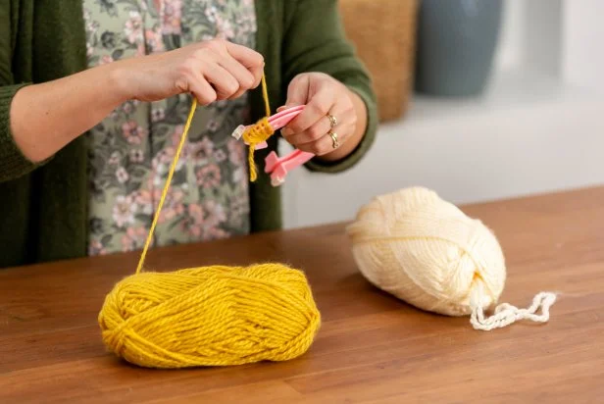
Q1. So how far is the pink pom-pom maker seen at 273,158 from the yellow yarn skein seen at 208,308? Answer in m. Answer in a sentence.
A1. Measured in 3D, the distance from the pink pom-pom maker seen at 273,158 to the yellow yarn skein seen at 208,308 is 0.26 meters.

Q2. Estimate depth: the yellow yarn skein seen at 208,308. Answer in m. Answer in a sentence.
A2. The yellow yarn skein seen at 208,308 sits 1.29 meters from the camera.

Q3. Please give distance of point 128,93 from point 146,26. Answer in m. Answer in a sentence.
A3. The distance of point 128,93 from point 146,26 is about 0.23 meters.

